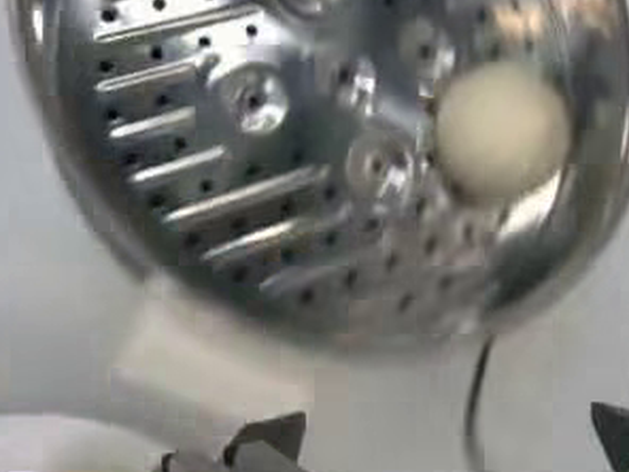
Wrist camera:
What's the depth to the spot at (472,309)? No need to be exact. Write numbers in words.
thirty-four centimetres

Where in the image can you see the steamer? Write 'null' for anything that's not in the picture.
(334,73)

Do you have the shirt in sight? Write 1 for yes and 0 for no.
0

